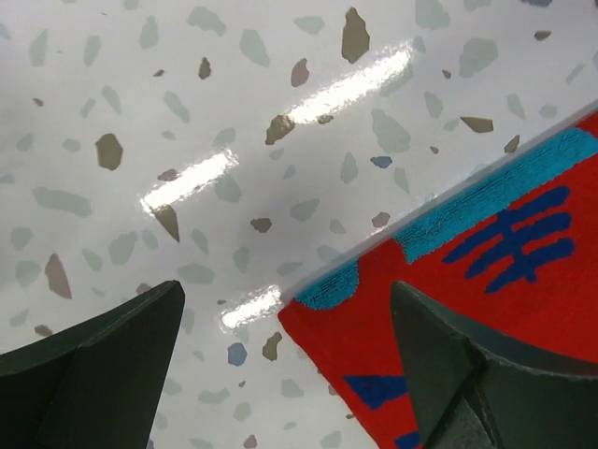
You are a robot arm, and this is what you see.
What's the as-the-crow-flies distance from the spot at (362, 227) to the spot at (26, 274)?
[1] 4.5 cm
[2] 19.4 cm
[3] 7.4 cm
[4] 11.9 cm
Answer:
[2]
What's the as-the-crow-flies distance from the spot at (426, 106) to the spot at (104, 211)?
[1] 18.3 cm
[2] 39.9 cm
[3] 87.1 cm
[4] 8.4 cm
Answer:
[1]
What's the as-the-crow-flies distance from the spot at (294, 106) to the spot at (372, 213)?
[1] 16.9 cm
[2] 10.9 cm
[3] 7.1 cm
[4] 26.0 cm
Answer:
[3]
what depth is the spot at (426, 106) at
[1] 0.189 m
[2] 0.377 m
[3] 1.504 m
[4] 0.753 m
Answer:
[1]
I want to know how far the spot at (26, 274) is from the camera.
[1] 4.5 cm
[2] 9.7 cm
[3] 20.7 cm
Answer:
[3]
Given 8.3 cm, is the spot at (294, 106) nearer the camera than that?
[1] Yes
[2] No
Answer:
[2]
